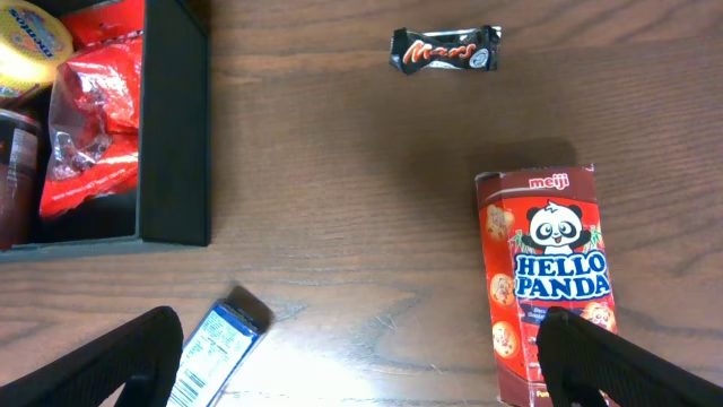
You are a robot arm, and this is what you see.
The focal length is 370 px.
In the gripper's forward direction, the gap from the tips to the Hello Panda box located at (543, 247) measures 0.12 metres.
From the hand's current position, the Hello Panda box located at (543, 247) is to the right.
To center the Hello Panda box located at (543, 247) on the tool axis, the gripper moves 0.11 metres right and 0.05 metres down.
